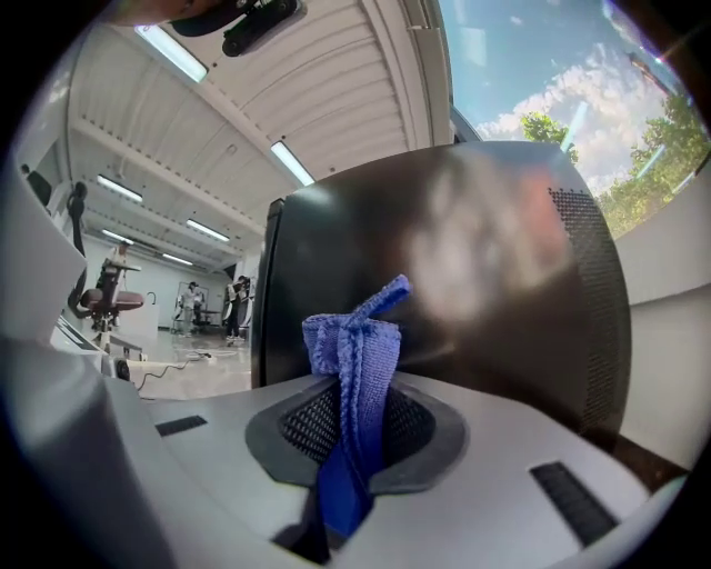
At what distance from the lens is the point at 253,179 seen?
2553 millimetres

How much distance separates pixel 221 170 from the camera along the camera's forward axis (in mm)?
2164

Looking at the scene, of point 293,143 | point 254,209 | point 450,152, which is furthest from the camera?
point 254,209

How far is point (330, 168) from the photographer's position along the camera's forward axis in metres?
2.586

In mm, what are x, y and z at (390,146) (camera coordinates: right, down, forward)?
(485, -2231, 2204)

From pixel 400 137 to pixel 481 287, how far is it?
3044 mm

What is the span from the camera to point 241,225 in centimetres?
359.9

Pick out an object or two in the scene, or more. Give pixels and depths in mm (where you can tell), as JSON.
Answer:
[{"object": "cloth", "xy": [356, 355]}, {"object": "glossy dark fridge", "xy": [478, 256], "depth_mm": 98}]

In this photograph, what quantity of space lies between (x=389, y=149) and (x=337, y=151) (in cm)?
84.6

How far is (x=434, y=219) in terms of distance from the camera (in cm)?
11.5

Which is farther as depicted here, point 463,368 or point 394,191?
point 394,191

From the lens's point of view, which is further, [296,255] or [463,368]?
[296,255]

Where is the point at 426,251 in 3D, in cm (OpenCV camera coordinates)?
(4.7, -2.4, 11.3)

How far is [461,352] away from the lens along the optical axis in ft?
0.303

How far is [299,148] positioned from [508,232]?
10.296 ft

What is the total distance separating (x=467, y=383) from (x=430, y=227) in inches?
4.34

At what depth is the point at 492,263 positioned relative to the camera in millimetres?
93

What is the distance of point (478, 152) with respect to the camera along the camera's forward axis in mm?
110
